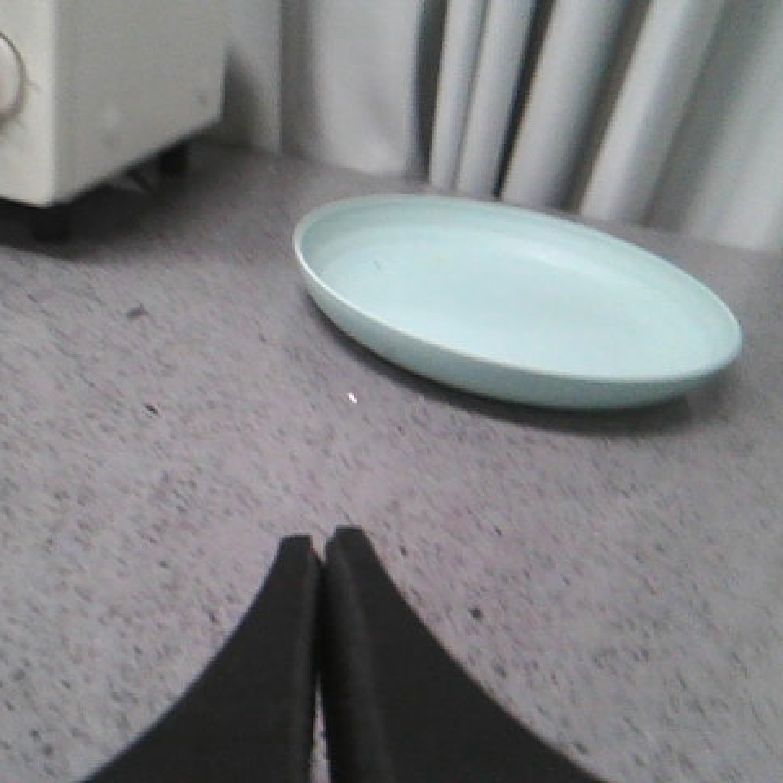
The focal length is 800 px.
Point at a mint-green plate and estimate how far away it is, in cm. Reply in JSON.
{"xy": [506, 302], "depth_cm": 39.6}
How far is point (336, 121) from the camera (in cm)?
60.5
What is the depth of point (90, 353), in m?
0.302
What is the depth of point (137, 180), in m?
0.481
